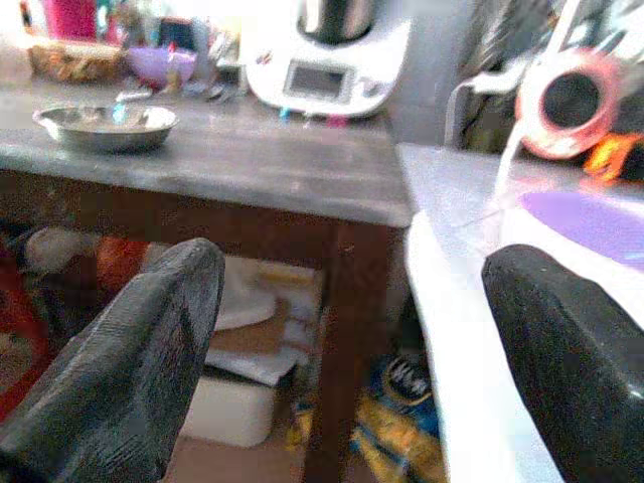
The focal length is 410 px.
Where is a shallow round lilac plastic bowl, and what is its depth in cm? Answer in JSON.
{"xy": [151, 62], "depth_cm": 77.4}
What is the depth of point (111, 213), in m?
0.423
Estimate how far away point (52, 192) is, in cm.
41.4
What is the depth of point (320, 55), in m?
0.708
